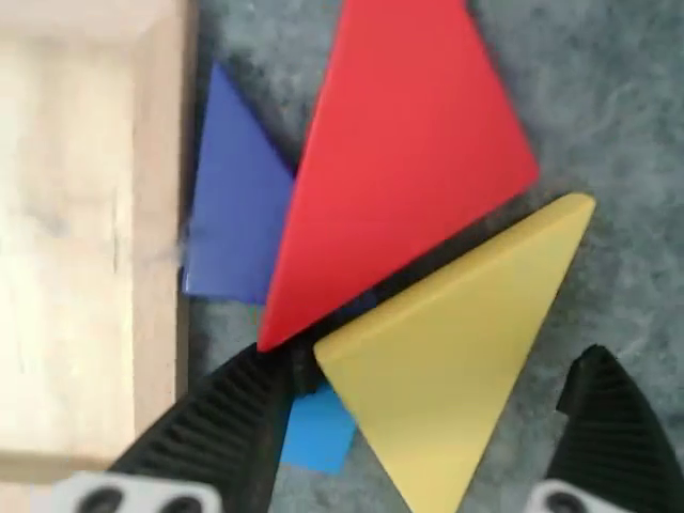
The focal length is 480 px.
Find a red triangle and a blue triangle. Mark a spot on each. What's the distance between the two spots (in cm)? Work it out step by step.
Red triangle: at (417, 146), depth ~ 10.3 cm
Blue triangle: at (243, 189), depth ~ 10.6 cm
Offset in the image plane ~ 3.9 cm
Depth offset = 10.6 - 10.3 = 0.3 cm
Straight-line distance = sqrt(offset in the image plane**2 + depth offset**2) = sqrt(3.9**2 + 0.3**2) = 3.9 cm
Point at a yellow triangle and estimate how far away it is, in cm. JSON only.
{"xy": [423, 369], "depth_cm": 11.2}
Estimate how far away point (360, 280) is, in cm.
11.0
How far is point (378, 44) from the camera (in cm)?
9.6
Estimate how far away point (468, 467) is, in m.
0.12
